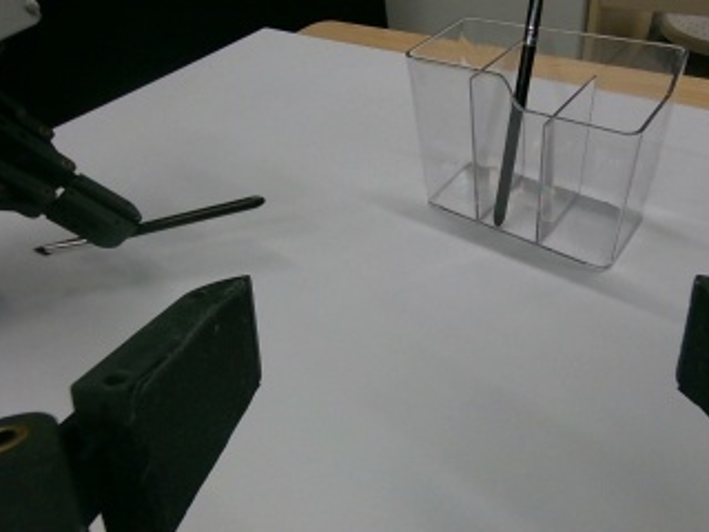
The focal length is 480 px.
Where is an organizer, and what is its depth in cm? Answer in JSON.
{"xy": [599, 103], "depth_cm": 26.4}
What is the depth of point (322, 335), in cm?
25.7
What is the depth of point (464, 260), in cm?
28.4
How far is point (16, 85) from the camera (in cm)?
101.6
